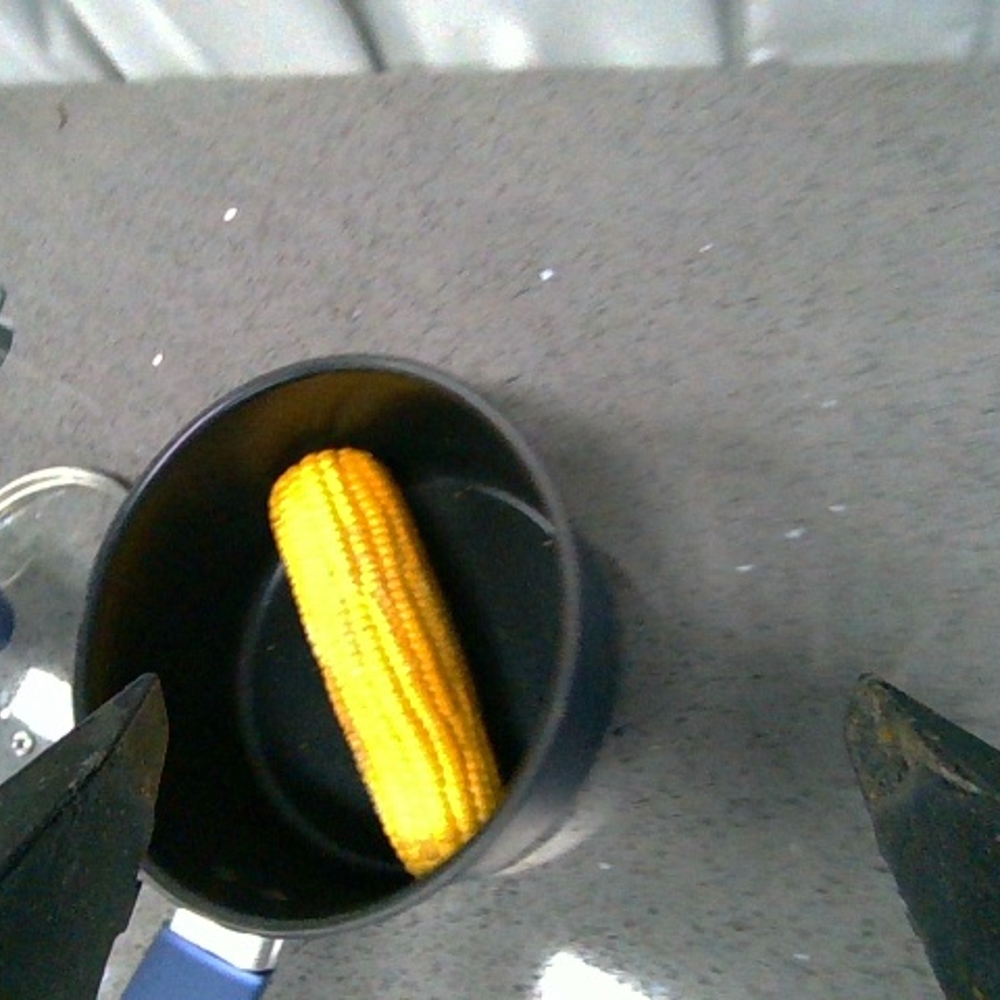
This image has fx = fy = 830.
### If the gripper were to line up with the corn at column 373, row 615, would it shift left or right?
left

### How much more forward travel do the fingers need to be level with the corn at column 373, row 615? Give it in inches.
5.9

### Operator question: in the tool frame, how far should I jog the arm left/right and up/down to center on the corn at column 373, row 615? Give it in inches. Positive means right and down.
-0.9, 4.0

